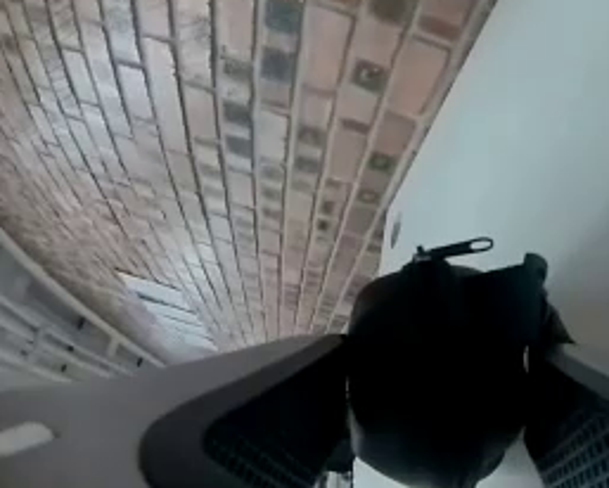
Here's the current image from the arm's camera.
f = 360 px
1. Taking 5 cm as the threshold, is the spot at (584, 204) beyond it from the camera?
yes
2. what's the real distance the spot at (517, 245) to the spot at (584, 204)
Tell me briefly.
Straight line: 6.0 cm.
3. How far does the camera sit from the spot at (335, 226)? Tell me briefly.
Roughly 77.0 cm.
